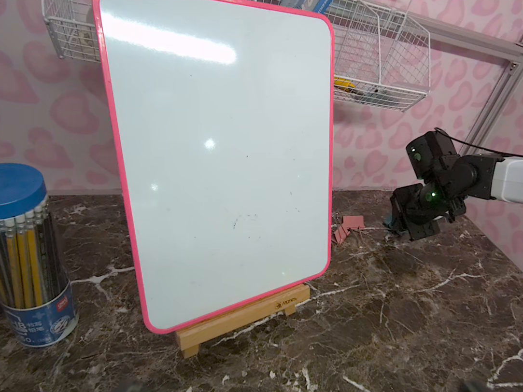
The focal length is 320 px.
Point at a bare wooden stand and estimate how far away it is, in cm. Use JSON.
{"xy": [201, 332], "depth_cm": 39.2}
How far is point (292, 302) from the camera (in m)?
0.47
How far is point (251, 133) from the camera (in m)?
0.40
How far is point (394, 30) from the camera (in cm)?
61.5
